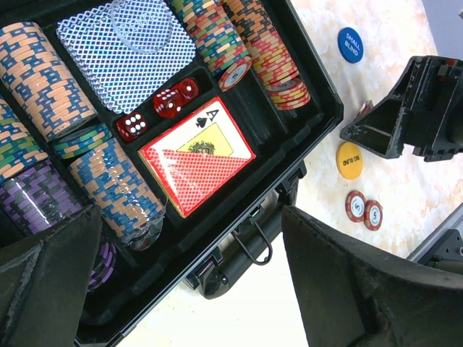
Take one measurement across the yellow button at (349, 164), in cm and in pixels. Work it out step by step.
True size ≈ 4.7 cm
Edges: (349, 142), (349, 179)
Apparent size = 179 - 142 = 37 px
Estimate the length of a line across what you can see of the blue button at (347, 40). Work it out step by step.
True size ≈ 4.8 cm
Edges: (342, 28), (358, 61)
Apparent size = √((358 - 342)² + (61 - 28)²) = 37 px
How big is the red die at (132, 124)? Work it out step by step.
True size ≈ 2.2 cm
Edges: (119, 133), (143, 118)
Apparent size = √((143 - 119)² + (133 - 118)²) = 28 px
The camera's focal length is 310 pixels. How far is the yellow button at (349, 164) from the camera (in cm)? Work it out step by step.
Depth = focal length × true size / apparent size = 310 × 4.7 / 37 = 39.4 cm
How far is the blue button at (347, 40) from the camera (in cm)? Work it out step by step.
Depth = focal length × true size / apparent size = 310 × 4.8 / 37 = 40.2 cm
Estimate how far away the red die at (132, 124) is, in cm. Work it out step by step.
Depth = focal length × true size / apparent size = 310 × 2.2 / 28 = 24.4 cm
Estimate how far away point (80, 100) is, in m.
0.205
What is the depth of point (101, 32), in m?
0.229
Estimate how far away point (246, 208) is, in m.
0.251
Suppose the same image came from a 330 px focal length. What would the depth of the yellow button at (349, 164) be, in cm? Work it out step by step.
Depth = focal length × true size / apparent size = 330 × 4.7 / 37 = 41.9 cm
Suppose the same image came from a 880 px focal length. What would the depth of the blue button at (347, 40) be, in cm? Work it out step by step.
Depth = focal length × true size / apparent size = 880 × 4.8 / 37 = 114.2 cm
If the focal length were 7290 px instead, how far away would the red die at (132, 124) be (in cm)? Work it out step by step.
Depth = focal length × true size / apparent size = 7290 × 2.2 / 28 = 572.8 cm
